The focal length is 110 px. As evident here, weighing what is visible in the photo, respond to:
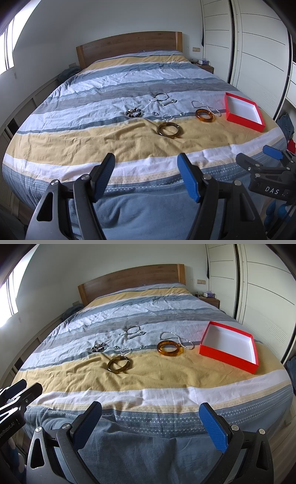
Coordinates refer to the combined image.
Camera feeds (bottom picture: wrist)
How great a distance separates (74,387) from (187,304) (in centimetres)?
92.2

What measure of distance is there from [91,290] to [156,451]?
226.3cm

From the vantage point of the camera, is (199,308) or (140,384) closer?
(140,384)

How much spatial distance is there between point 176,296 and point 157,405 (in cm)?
125.3

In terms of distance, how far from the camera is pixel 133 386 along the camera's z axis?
0.939ft

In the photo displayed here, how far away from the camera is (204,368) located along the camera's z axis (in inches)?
11.52

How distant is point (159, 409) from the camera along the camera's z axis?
22.1 cm

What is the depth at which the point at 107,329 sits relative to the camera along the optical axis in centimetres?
55.8

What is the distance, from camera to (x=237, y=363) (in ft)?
0.87

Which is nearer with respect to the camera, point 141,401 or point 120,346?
point 141,401

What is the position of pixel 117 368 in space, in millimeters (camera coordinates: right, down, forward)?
(-101, -5, 343)

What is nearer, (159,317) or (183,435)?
(183,435)

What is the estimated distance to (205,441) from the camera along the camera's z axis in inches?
6.49

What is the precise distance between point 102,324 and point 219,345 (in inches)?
26.29

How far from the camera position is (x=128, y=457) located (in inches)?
5.98

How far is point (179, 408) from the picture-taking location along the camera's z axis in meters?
0.22

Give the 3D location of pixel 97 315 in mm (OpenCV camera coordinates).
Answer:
(-484, -500, 884)
